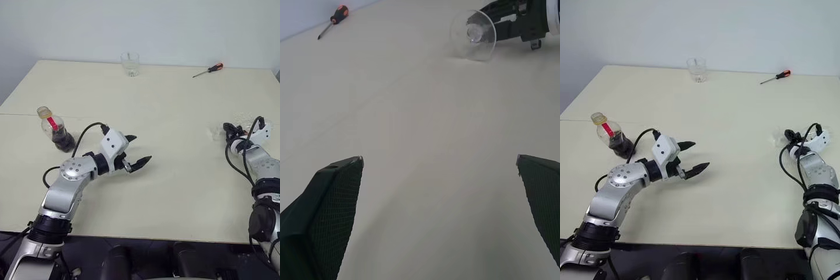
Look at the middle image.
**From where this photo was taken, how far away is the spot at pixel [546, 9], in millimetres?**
267 millimetres.

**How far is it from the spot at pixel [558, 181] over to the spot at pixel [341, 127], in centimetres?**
24.0 centimetres.

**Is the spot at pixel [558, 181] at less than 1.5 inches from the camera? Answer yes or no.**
No.

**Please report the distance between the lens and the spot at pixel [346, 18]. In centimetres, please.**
60.8 centimetres.

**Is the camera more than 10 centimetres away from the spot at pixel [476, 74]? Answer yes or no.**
Yes.

